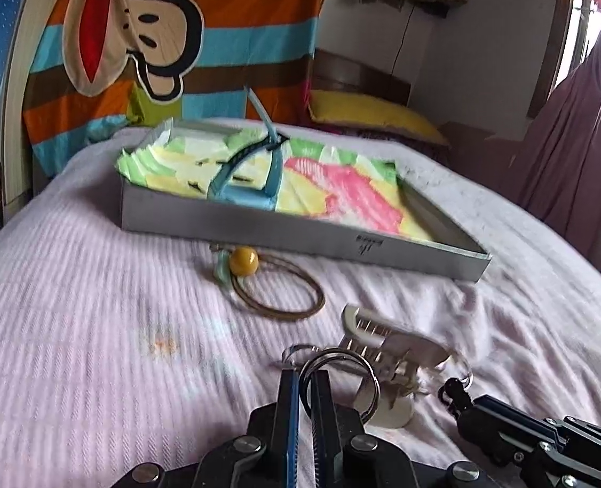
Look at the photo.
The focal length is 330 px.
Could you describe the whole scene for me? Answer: A black gripper reaches over a bed or similar surface covered in pale, wrinkled fabric, where a few hair accessories are lying about. Behind them is a shallow grey tray with a colorful lining, and farther back are a yellow cushion and a bright striped cloth with a cartoon face.
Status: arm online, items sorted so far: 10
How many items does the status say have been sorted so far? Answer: The status says 10 items have been sorted so far.
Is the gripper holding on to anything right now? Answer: It appears to be holding a thin, dark metallic ring between its black jaws.
depth of the light blue headband @ (273, 175)
Round it. Answer: Around 28 cm.
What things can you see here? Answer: I can see a shallow grey tray with a light blue item in it, a brown loop with a yellow bead, a pale claw-like hair clip, thin rings, a yellow cushion and a striped cloth with a cartoon face.
